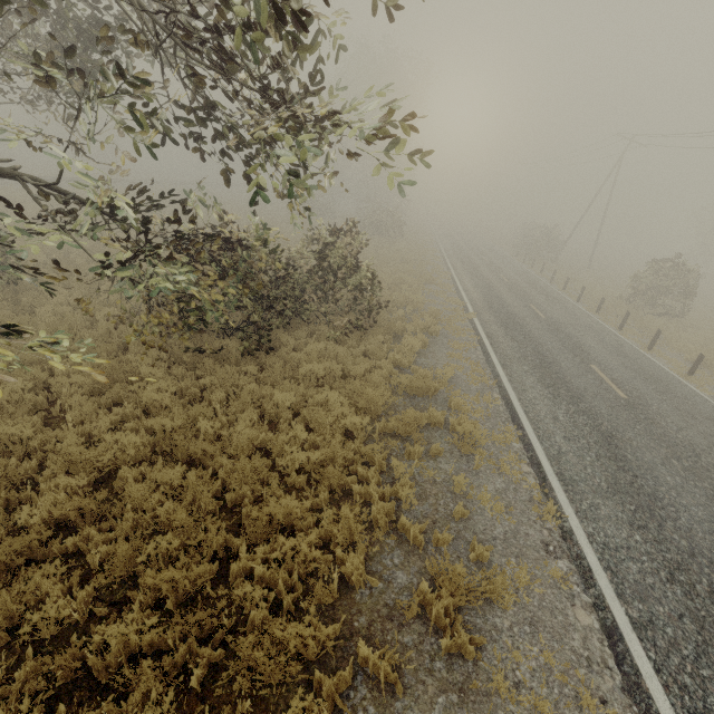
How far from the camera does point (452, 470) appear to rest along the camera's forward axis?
7.24m

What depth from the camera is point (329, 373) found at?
33.7 feet

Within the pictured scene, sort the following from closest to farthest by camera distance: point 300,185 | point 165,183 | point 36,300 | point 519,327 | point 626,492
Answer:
point 300,185
point 626,492
point 36,300
point 519,327
point 165,183

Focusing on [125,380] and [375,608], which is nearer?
[375,608]

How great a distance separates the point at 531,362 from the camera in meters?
12.4

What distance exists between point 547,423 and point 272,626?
304 inches

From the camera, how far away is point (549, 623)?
4875mm

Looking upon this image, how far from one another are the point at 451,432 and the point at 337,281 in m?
5.82

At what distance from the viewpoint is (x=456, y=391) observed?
9.93 meters

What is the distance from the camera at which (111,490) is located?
5.89 m

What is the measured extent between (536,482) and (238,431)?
604 centimetres

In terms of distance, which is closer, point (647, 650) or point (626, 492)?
point (647, 650)

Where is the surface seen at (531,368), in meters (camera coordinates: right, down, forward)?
(5.81, 0.39, 11.88)

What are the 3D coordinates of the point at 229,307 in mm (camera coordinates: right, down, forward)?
(-2726, -1059, 7617)

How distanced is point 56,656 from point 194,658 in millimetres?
1334

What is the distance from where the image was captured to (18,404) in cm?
692

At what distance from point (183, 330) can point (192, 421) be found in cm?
411

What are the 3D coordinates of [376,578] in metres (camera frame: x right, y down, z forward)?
(0.28, 3.16, 5.10)

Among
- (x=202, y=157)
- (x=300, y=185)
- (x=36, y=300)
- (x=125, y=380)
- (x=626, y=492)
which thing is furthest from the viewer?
(x=36, y=300)

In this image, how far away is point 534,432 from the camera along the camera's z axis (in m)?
8.66

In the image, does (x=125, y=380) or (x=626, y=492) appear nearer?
(x=626, y=492)

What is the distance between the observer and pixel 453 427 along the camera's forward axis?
27.7ft
